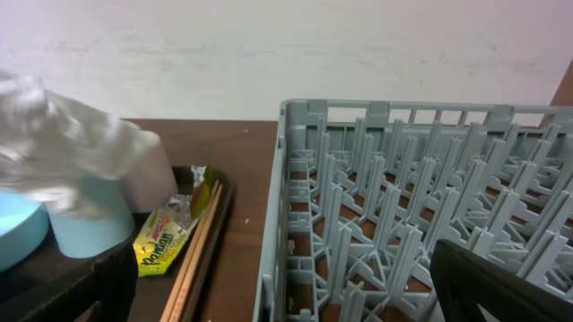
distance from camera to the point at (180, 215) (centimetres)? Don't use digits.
Thirty-two centimetres
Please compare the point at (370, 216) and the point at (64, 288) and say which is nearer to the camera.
The point at (64, 288)
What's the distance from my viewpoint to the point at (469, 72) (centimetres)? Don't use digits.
Fifty-six centimetres
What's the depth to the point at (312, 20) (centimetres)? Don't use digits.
Fifty-two centimetres
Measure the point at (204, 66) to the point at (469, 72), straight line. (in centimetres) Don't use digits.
Fifty-one centimetres
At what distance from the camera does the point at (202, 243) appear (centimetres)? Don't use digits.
Thirty-one centimetres
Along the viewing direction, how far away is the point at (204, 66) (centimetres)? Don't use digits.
Fifty-six centimetres
